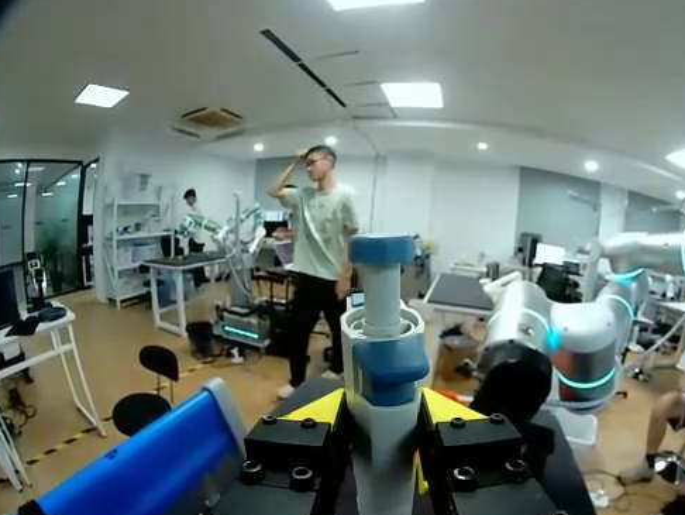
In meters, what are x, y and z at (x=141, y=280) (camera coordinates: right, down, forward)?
(-3.056, 0.273, 3.779)

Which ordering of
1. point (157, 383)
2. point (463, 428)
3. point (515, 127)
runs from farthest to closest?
point (515, 127) > point (157, 383) > point (463, 428)

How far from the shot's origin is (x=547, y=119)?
2.559 metres

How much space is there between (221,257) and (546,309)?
10.754 feet

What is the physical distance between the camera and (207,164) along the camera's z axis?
521.7 centimetres

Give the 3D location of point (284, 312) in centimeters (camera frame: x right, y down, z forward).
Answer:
(-55.9, 51.1, 276.5)

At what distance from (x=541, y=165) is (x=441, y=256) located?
247.2cm

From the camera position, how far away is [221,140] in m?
4.349

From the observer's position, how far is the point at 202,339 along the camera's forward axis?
7.581ft

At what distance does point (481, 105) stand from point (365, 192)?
3.028 metres

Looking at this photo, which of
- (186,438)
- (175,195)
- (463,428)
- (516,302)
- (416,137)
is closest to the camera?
(463,428)

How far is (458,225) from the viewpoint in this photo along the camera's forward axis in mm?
4931

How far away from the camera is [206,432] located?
229mm

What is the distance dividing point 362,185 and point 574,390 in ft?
17.970

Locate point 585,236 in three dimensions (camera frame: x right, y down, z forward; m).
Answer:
(4.383, -0.482, 4.135)

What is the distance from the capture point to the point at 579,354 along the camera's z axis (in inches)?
11.74

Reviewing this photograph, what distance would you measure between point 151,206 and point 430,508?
203.17 inches

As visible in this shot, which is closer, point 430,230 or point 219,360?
point 219,360

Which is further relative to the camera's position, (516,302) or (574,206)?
(574,206)

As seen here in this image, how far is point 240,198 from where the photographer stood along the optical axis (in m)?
2.988

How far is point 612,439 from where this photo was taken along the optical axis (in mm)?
1076

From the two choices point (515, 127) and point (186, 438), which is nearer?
point (186, 438)

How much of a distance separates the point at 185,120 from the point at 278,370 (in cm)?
356.7
